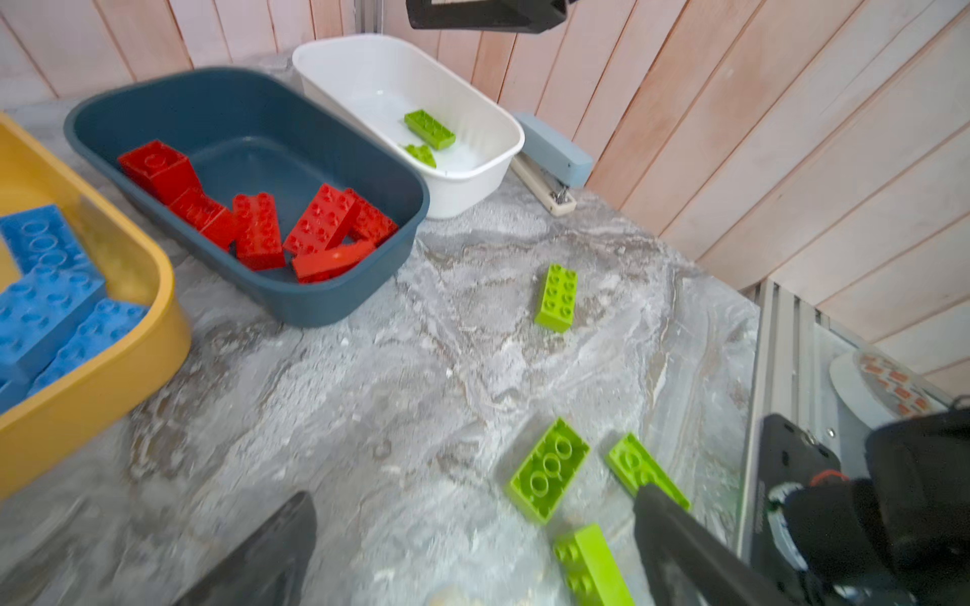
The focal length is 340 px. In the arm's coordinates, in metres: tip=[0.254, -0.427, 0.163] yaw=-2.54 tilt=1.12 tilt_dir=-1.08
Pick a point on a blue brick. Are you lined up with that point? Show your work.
Blue brick: pixel (116, 316)
Going straight down, the gripper lands at: (418, 551)
Error right in the picture ≈ -0.207 m
Error up in the picture ≈ 0.114 m
Picture right, in the arm's axes = (cos(yaw), sin(yaw)) = (cos(-2.54), sin(-2.54)) = (-0.824, -0.566)
Picture up, in the arm's axes = (-sin(yaw), cos(yaw)) = (0.566, -0.824)
Move = error right × picture right + error up × picture up = -0.207 × (-0.824, -0.566) + 0.114 × (0.566, -0.824) = (0.235, 0.023) m
Target = tip + move = (0.254, -0.427) + (0.235, 0.023) = (0.489, -0.404) m
Distance to move = √(0.235² + 0.023²) = 0.236 m
Lined up (within 0.02 m)? 0.236 ≥ 0.02, so no
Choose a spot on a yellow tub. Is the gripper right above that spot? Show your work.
Yellow tub: pixel (126, 369)
Going straight down, the gripper lands at: (418, 551)
Error right in the picture ≈ -0.168 m
Error up in the picture ≈ 0.072 m
Picture right, in the arm's axes = (cos(yaw), sin(yaw)) = (cos(-2.54), sin(-2.54)) = (-0.824, -0.566)
Picture up, in the arm's axes = (-sin(yaw), cos(yaw)) = (0.566, -0.824)
Move = error right × picture right + error up × picture up = -0.168 × (-0.824, -0.566) + 0.072 × (0.566, -0.824) = (0.179, 0.036) m
Target = tip + move = (0.254, -0.427) + (0.179, 0.036) = (0.433, -0.391) m
Distance to move = √(0.179² + 0.036²) = 0.183 m
Lined up (within 0.02 m)? 0.183 ≥ 0.02, so no
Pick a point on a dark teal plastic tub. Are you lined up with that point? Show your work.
Dark teal plastic tub: pixel (257, 140)
Going straight down, the gripper lands at: (418, 551)
Error right in the picture ≈ -0.201 m
Error up in the picture ≈ 0.334 m
Picture right, in the arm's axes = (cos(yaw), sin(yaw)) = (cos(-2.54), sin(-2.54)) = (-0.824, -0.566)
Picture up, in the arm's axes = (-sin(yaw), cos(yaw)) = (0.566, -0.824)
Move = error right × picture right + error up × picture up = -0.201 × (-0.824, -0.566) + 0.334 × (0.566, -0.824) = (0.355, -0.161) m
Target = tip + move = (0.254, -0.427) + (0.355, -0.161) = (0.609, -0.588) m
Distance to move = √(0.355² + (-0.161)²) = 0.390 m
Lined up (within 0.02 m)? 0.390 ≥ 0.02, so no
